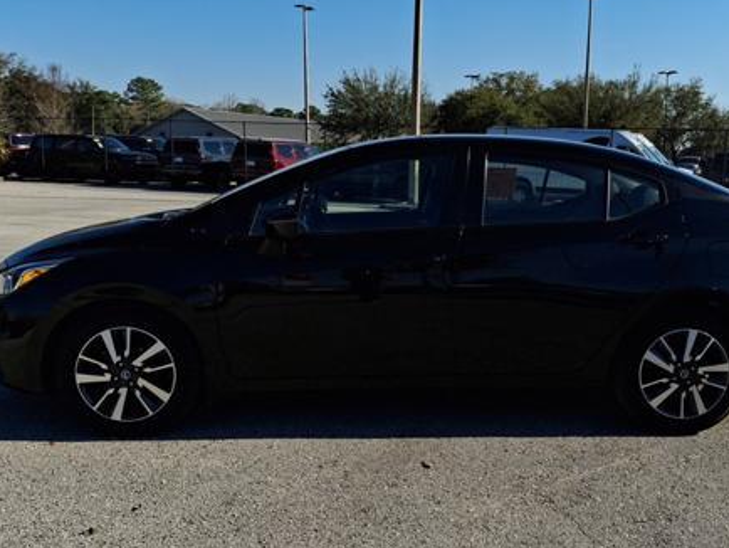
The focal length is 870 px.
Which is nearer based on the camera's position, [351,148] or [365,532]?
[365,532]

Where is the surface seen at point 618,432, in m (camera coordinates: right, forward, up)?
(1.44, 4.79, -0.90)

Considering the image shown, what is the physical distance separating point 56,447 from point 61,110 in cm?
7259

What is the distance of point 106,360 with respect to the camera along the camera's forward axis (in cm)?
471

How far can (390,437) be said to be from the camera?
15.5 feet

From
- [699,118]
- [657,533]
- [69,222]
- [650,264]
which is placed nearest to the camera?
[657,533]

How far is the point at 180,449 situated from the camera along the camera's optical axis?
15.1 feet

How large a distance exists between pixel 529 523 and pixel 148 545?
1588mm

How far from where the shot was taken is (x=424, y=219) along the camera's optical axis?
4.71m

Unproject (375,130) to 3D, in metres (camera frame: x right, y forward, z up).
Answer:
(0.56, 42.78, 7.01)

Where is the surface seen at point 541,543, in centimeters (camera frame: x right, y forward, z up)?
(73, 348, -111)

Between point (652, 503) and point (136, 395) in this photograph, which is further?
point (136, 395)

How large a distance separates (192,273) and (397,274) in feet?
3.53

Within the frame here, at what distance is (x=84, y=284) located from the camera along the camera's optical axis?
183 inches

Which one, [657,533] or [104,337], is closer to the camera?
[657,533]

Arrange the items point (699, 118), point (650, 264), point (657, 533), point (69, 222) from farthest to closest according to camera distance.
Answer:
point (699, 118) → point (69, 222) → point (650, 264) → point (657, 533)

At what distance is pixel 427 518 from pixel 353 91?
40709 millimetres

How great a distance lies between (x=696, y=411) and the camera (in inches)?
186

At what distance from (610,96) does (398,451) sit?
55263mm

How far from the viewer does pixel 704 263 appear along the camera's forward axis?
4.66m

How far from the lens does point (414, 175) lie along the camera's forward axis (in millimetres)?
4783

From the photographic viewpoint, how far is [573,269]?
15.2 feet

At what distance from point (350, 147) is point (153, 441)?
76.2 inches
